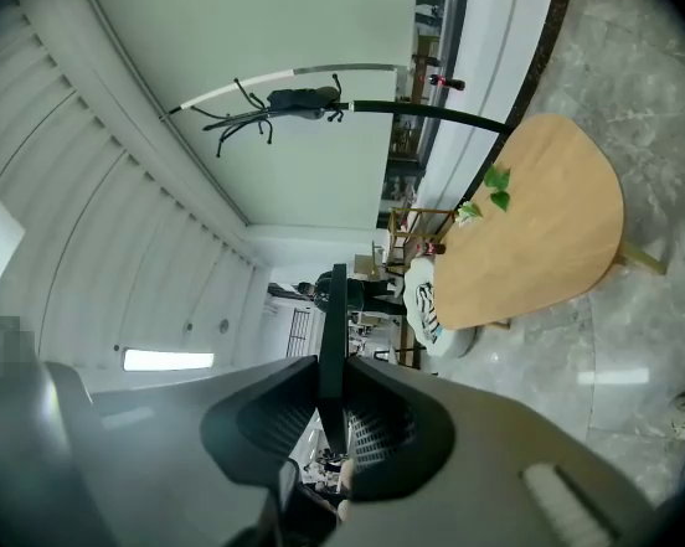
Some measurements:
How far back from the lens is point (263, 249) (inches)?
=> 111.0 inches
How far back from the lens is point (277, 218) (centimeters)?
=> 232.9 centimeters
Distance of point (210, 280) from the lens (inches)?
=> 88.7 inches
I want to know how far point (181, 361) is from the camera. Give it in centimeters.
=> 145.6 centimeters
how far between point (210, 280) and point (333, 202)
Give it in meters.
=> 1.958 meters
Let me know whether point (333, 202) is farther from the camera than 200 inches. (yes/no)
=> no
